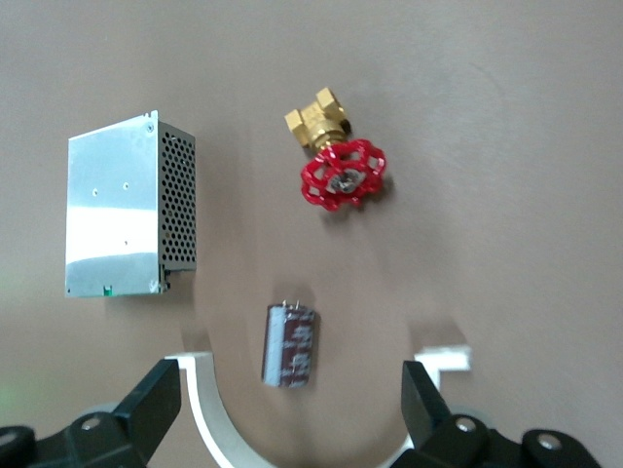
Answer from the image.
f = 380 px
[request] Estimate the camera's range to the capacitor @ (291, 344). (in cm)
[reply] 23.4 cm
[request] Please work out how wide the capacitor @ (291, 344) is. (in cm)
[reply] 3.2 cm
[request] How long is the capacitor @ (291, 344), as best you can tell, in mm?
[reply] 50 mm
